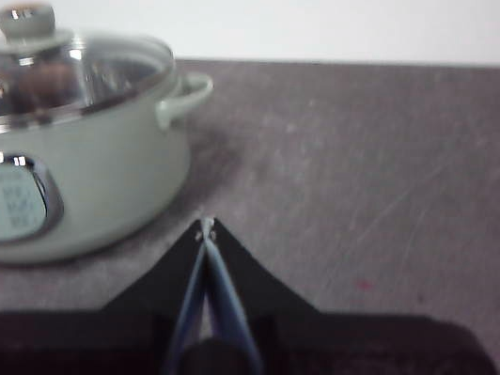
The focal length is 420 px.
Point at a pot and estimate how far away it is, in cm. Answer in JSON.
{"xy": [45, 145], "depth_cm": 28.9}
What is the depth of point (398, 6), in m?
0.689
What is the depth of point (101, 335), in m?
0.054
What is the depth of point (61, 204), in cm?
30.7
